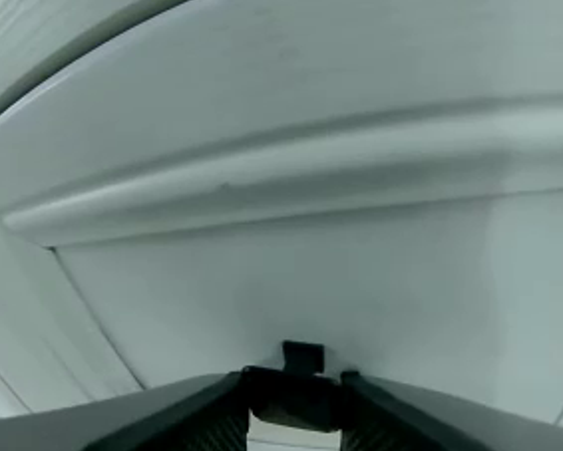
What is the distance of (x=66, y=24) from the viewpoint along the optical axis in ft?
0.199

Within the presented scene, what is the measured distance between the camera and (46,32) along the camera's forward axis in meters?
0.063

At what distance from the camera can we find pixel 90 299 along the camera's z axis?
0.402 ft

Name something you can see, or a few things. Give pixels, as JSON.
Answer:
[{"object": "small black handle", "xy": [301, 356]}]

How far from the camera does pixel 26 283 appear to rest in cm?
12.1
